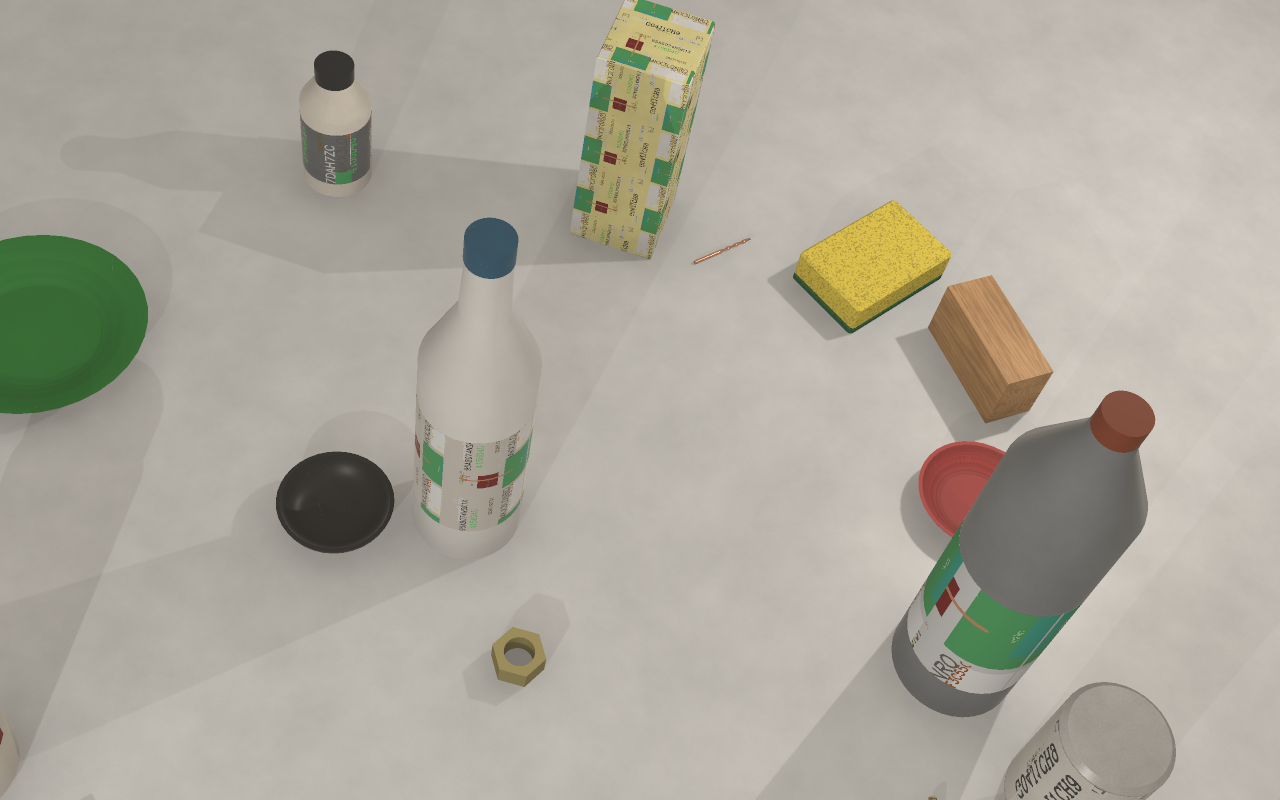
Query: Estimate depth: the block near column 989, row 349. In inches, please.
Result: about 46.2 inches
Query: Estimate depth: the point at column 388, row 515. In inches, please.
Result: about 41.6 inches
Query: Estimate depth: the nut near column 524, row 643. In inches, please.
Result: about 40.6 inches
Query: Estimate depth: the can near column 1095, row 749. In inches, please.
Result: about 36.7 inches
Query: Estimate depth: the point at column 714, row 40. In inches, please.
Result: about 55.3 inches
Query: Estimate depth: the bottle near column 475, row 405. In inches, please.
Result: about 36.1 inches
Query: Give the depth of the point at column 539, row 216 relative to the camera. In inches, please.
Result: about 49.5 inches
